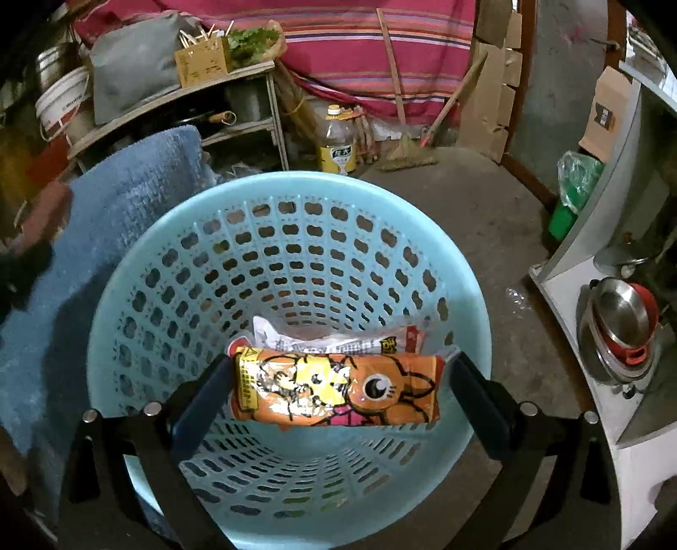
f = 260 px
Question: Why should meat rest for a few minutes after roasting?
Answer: Resting helps the meat keep its juices when it is cut.

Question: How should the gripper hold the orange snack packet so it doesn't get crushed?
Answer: Gently, with a light squeeze

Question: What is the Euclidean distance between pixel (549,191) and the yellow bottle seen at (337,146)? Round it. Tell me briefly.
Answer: I'd say 1.06 m.

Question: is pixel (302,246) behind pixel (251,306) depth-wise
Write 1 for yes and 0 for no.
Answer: 0

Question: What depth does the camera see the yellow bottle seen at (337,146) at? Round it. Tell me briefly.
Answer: Approximately 0.92 m.

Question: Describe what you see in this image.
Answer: A black gripper holds an orange cartoon-printed packet over a light blue plastic basket in a cluttered room with pots, shelves and a pink striped cloth.

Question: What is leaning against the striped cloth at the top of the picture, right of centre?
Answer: A broom

